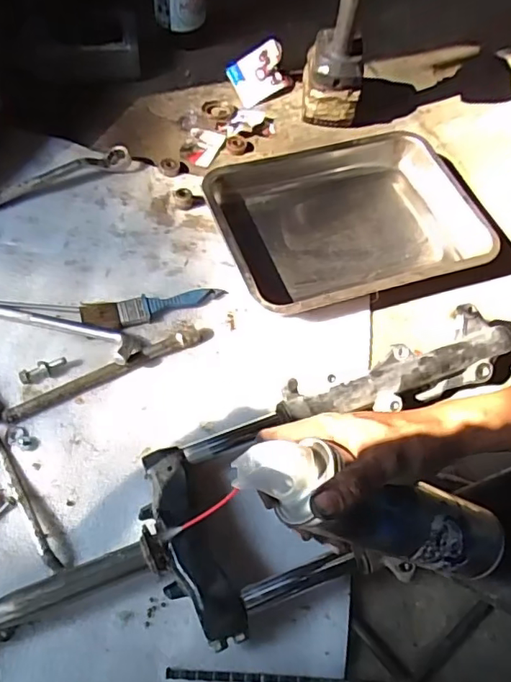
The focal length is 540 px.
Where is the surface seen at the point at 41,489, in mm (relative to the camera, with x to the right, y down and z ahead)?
(-242, 171, 564)

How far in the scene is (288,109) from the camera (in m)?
0.93

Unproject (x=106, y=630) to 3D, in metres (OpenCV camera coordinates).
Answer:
(-0.150, 0.291, 0.485)

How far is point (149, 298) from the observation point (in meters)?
0.70

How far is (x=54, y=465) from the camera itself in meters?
0.58

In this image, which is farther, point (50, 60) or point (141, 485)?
point (50, 60)

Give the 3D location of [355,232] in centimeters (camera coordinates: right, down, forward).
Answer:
(13.5, -13.8, 79.0)

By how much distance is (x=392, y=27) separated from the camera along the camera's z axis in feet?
3.36

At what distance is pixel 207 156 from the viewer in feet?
2.83

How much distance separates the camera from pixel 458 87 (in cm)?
99.3

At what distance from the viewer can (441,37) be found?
1.04 metres

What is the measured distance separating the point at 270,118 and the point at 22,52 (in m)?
0.38

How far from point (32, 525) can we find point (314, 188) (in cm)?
60.0

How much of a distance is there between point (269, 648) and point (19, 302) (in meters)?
0.50

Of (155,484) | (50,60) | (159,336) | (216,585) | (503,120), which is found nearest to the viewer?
(216,585)

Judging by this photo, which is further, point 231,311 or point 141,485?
point 231,311

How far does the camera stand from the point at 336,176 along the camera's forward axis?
839 millimetres

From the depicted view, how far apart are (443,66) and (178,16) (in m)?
0.46

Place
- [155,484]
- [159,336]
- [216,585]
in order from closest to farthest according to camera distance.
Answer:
[216,585], [155,484], [159,336]

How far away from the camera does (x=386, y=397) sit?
601mm

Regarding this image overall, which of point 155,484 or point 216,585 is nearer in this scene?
point 216,585

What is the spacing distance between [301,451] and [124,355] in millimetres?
336

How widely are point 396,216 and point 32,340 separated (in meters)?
0.54
